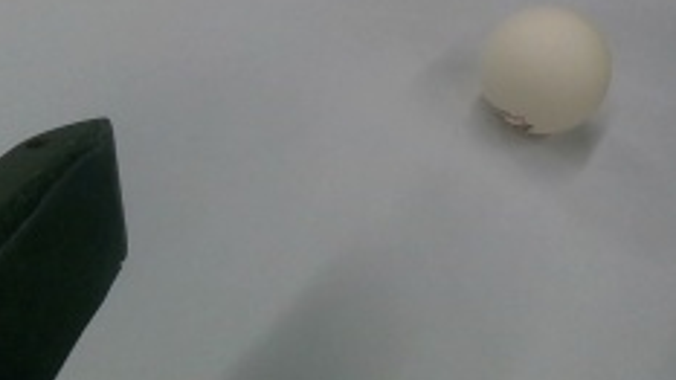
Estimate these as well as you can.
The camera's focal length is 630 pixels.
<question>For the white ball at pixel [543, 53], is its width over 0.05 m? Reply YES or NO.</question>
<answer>NO</answer>
